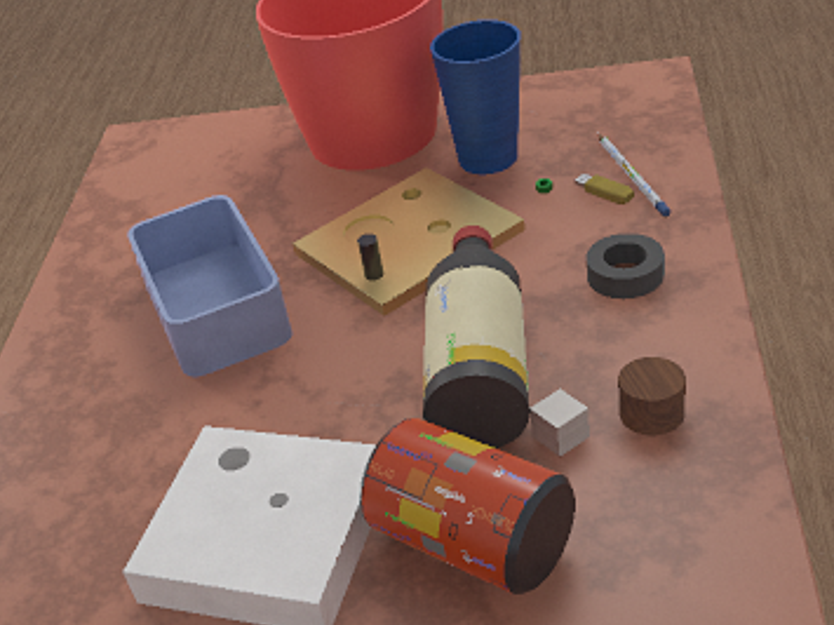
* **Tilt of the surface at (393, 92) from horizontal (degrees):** 81°
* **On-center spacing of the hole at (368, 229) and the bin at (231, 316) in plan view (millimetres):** 143 millimeters
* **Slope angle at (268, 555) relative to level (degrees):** 0°
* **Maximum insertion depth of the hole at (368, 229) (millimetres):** 4 millimeters
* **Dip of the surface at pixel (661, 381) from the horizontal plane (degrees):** 0°
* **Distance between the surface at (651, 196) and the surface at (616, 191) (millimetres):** 28 millimeters
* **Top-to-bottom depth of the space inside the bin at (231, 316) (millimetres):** 49 millimeters
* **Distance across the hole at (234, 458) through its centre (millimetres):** 22 millimeters
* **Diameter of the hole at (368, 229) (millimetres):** 43 millimeters
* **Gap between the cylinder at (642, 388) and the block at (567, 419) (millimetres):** 25 millimeters
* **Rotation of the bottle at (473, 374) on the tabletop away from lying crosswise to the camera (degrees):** 89°
